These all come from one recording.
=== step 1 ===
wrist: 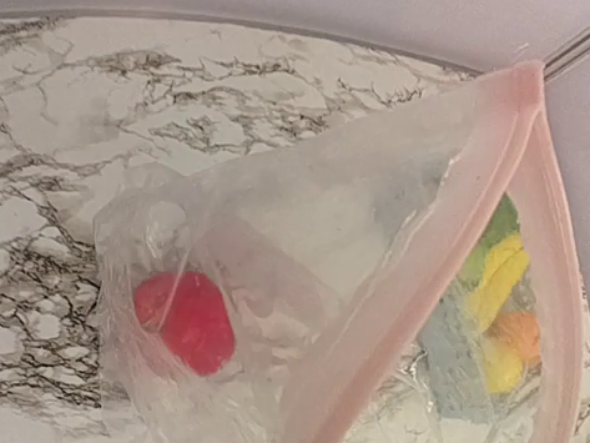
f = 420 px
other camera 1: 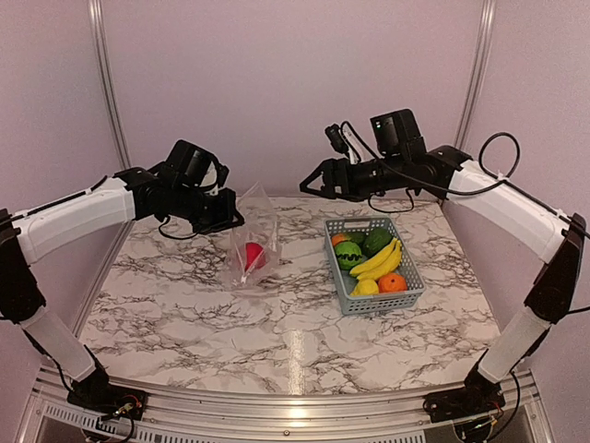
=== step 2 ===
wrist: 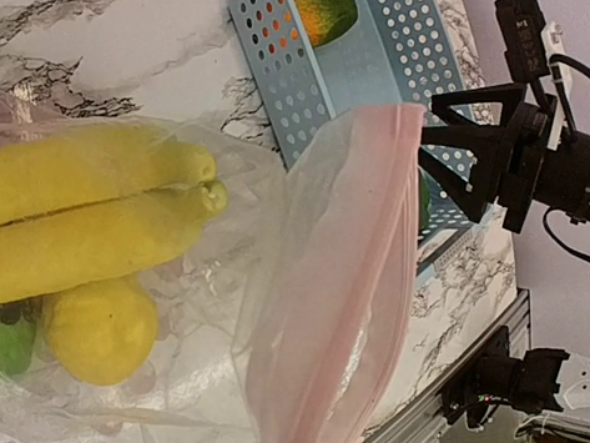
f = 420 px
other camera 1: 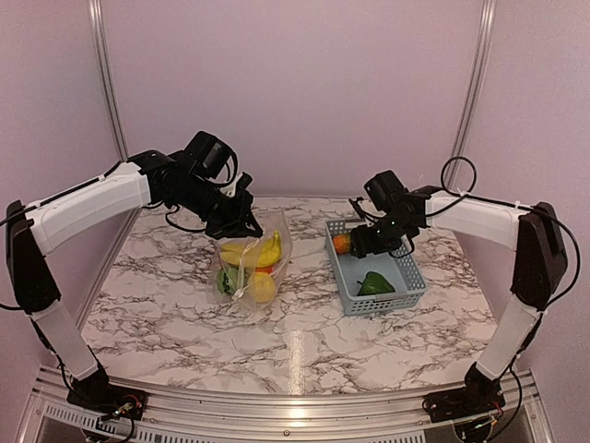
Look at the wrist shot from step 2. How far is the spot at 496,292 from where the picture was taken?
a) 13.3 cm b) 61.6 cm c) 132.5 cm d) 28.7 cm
b
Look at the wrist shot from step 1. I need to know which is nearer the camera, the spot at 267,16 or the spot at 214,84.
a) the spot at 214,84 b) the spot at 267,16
a
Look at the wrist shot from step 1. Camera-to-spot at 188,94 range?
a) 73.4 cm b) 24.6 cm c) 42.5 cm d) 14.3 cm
c
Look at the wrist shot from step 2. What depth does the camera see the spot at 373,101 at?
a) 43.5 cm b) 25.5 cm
a
